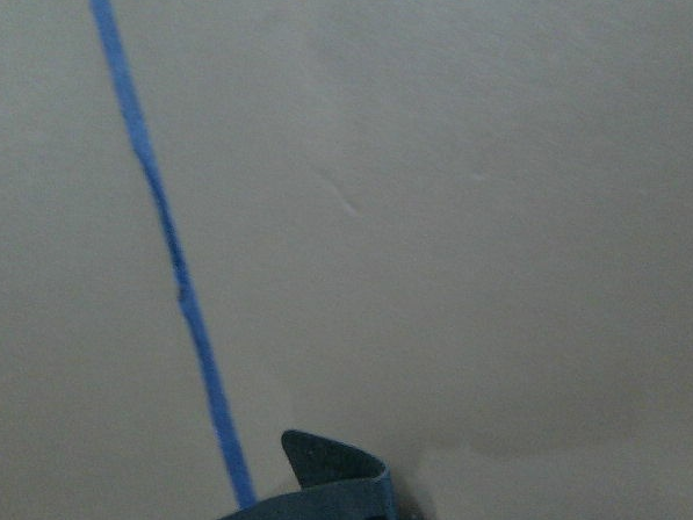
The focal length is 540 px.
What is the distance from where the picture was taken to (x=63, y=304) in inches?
9.32

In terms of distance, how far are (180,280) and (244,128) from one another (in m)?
0.066

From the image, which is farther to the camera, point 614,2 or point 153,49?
point 153,49

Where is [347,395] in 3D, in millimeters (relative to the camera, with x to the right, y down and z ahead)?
(0, 49, 195)

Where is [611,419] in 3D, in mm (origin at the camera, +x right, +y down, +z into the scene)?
(82, 49, 166)

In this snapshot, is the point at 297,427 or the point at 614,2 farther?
the point at 297,427

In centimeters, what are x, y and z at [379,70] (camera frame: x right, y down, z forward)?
(1.1, -6.3, 17.9)

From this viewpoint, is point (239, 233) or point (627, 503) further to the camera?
point (239, 233)

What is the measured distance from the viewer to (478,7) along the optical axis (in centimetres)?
16.6

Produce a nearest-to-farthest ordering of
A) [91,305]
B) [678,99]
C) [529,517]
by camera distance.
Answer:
1. [678,99]
2. [529,517]
3. [91,305]

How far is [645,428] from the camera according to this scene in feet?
0.534

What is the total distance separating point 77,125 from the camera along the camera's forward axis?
224 millimetres

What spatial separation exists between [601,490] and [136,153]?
207mm

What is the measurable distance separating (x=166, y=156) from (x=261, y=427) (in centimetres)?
11.2

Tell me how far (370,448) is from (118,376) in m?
0.114

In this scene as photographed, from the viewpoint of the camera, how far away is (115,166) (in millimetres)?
220

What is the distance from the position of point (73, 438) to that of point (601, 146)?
0.244 metres

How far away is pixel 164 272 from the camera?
0.711 feet

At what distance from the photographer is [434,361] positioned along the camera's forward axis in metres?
0.182

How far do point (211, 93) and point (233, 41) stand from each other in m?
0.020

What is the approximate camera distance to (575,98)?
16.0 cm

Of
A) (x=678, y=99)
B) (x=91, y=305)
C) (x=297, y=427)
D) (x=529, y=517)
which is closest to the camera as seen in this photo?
(x=678, y=99)

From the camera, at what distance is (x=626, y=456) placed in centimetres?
16.5
